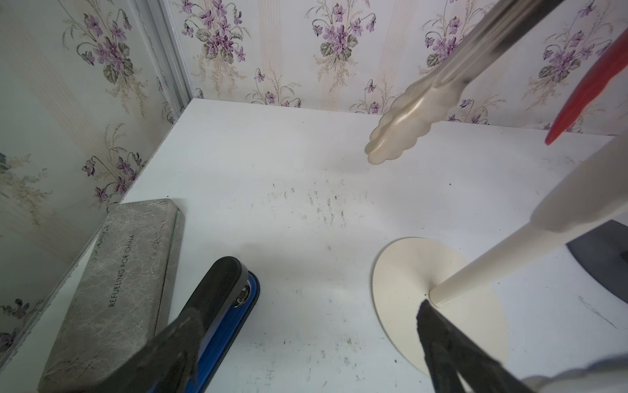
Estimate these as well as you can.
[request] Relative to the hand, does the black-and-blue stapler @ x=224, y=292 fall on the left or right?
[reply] left
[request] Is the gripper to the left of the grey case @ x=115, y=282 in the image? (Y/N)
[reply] N
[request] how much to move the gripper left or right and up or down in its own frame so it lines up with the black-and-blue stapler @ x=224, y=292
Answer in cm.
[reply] 7.0 cm to the left; 6.1 cm down
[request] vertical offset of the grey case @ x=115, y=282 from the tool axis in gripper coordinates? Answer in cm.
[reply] 6.8 cm down
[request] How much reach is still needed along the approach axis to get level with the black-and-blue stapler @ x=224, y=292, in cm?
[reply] 6.4 cm
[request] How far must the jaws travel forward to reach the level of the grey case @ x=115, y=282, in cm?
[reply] 8.0 cm
